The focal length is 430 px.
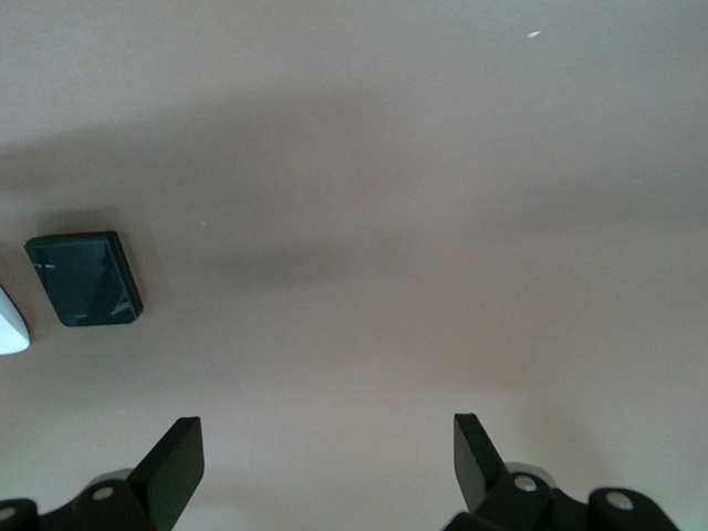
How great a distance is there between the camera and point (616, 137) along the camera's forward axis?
1.004 feet

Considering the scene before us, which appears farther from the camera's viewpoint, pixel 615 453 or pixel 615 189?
pixel 615 453

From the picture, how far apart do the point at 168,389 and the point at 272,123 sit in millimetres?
292

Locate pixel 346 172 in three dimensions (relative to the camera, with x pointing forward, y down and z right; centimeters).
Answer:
(32.4, -7.2, -0.7)

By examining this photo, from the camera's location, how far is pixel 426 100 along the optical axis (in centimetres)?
29.8

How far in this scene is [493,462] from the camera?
11.5cm

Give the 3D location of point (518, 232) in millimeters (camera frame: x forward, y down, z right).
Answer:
(342, -28, 129)

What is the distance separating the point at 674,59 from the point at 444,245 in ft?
0.64

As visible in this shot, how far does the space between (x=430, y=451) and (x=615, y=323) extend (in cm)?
22.9

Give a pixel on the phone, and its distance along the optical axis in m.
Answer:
(84, 277), 0.355 m

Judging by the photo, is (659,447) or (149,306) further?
(659,447)

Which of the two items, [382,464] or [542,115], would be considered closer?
[542,115]

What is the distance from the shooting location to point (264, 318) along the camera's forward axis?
1.274ft

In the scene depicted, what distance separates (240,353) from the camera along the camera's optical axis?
0.41m

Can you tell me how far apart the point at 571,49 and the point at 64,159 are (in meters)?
0.37

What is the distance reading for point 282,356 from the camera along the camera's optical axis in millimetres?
408

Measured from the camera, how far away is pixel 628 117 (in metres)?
0.30

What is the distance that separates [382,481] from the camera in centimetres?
48.9
